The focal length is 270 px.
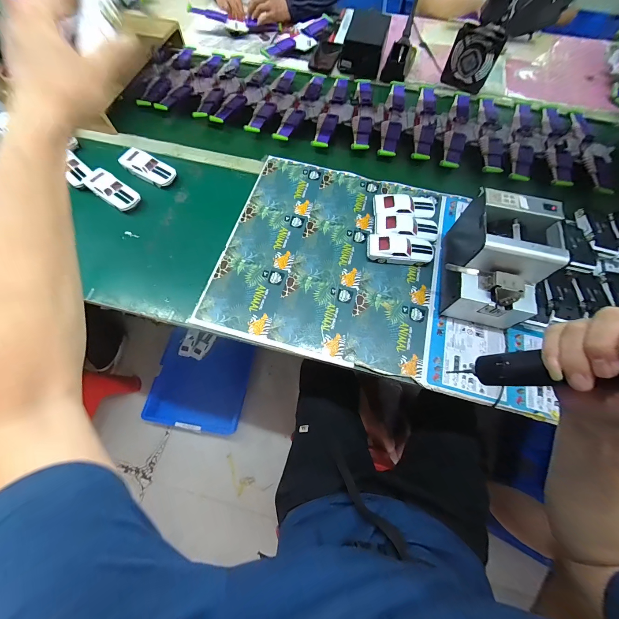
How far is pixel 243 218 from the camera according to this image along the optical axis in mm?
593

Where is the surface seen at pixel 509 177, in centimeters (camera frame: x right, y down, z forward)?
(50.4, -33.2, 67.1)

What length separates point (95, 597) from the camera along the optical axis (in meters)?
0.140

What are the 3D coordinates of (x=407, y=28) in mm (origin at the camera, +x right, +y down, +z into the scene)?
(277, -795, 756)

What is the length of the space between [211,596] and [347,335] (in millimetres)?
374

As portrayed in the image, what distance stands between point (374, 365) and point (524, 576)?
0.904 meters

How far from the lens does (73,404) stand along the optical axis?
0.706 feet

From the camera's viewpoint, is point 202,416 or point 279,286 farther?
point 202,416

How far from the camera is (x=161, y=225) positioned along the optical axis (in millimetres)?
586

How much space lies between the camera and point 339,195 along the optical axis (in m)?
0.624

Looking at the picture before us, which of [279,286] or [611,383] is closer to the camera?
[611,383]

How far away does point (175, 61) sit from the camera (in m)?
0.781

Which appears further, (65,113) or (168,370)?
(168,370)

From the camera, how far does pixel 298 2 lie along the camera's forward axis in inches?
36.06

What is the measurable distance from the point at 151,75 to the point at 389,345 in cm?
96.3

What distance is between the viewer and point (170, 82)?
2.415ft

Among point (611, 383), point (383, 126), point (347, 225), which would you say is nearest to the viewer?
point (611, 383)

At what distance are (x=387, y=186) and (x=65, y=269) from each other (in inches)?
24.70

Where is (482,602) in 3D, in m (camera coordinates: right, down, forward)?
(0.232, 0.395, 0.359)

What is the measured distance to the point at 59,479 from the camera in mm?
163

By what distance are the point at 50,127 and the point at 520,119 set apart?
103.2cm

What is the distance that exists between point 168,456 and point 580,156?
5.435 ft

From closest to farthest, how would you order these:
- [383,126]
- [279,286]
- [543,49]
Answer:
[279,286]
[383,126]
[543,49]
